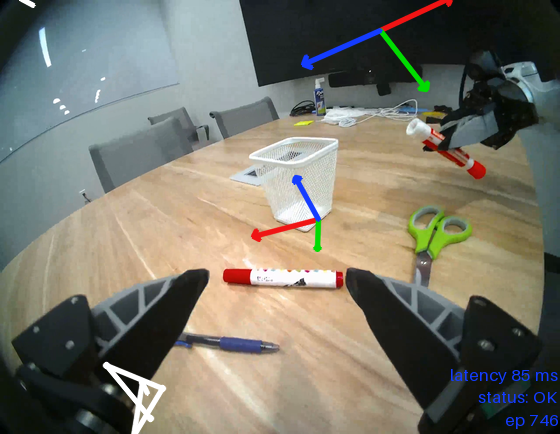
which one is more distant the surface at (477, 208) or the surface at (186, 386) the surface at (477, 208)
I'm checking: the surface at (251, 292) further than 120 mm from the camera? yes
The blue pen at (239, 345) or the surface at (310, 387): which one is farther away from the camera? the blue pen at (239, 345)
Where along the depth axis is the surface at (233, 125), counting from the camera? approximately 1137 mm
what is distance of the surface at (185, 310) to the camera approximately 88 mm
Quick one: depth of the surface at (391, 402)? approximately 124 mm
